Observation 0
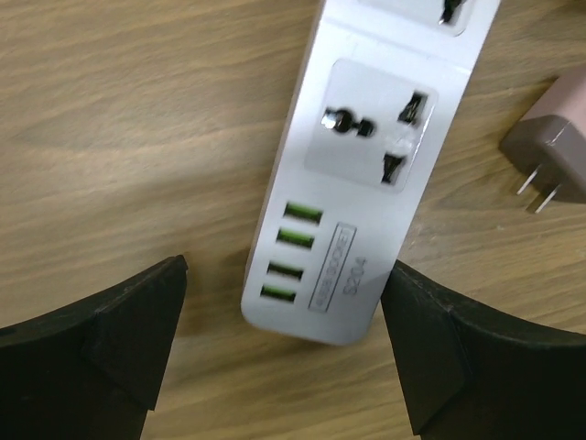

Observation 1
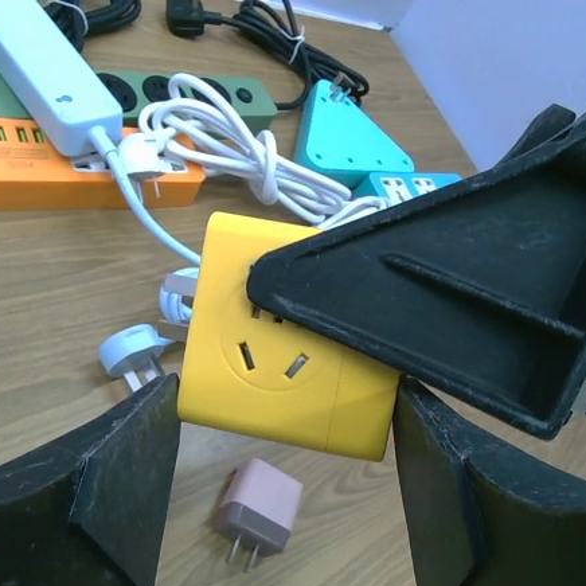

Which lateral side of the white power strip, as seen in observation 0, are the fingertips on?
left
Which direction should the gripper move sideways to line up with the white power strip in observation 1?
left
